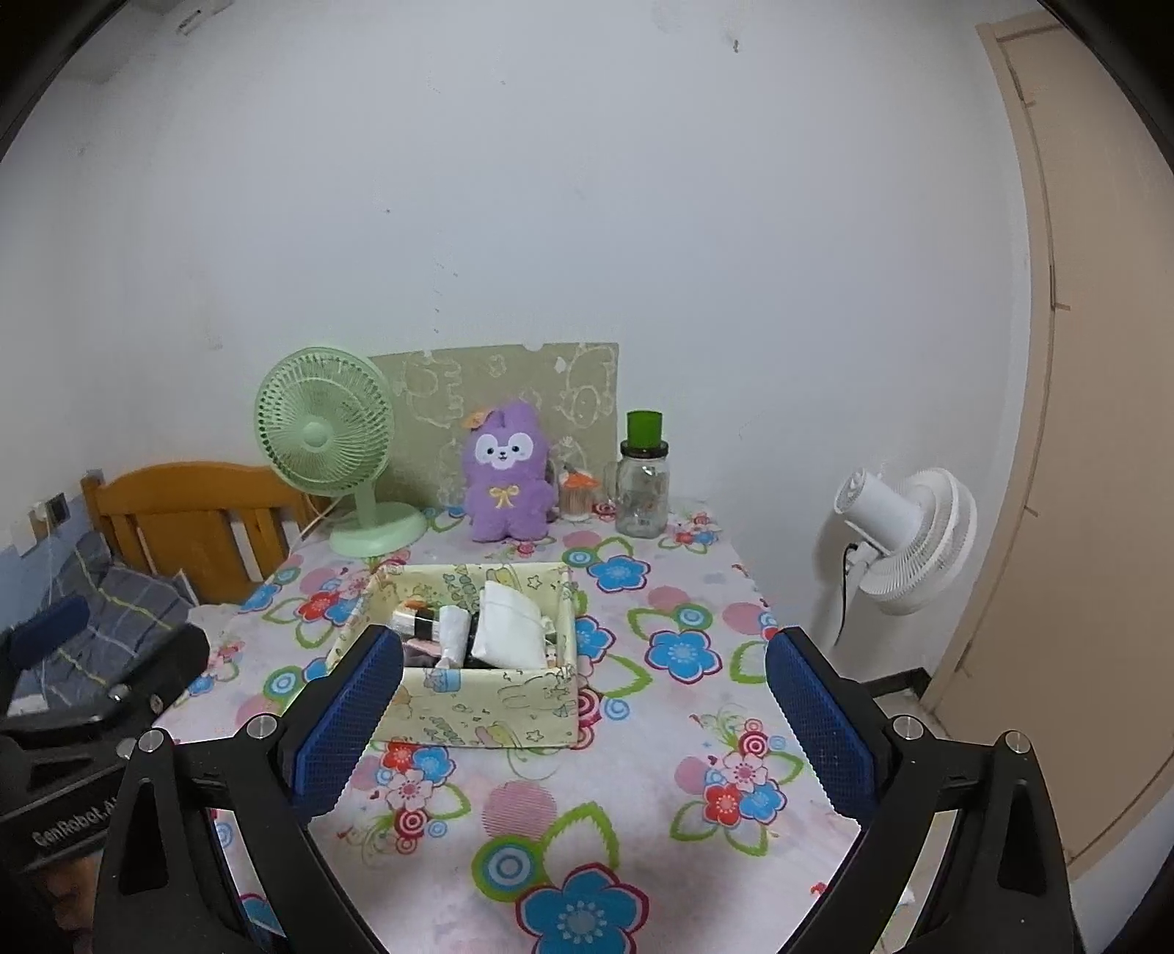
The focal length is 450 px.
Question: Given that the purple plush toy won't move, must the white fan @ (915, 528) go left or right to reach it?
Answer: left

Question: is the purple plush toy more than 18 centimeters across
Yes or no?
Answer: no

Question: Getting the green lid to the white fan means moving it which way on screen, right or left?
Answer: right

